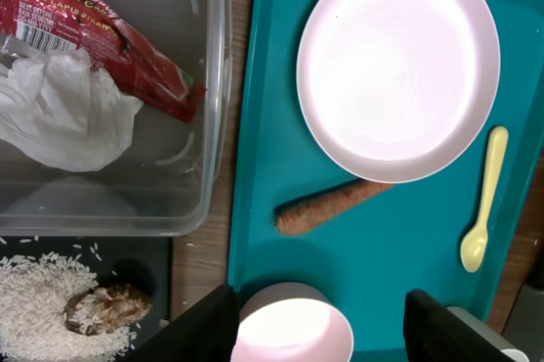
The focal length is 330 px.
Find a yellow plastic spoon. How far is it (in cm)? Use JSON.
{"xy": [475, 240], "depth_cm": 36.2}
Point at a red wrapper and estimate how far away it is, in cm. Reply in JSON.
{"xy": [56, 25], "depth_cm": 22.1}
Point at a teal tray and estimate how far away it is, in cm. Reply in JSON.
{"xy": [381, 252], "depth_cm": 35.0}
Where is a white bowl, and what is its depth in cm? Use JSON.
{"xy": [398, 60], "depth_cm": 29.4}
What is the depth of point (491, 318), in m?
0.423
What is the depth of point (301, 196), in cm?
31.2
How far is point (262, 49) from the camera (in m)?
0.266
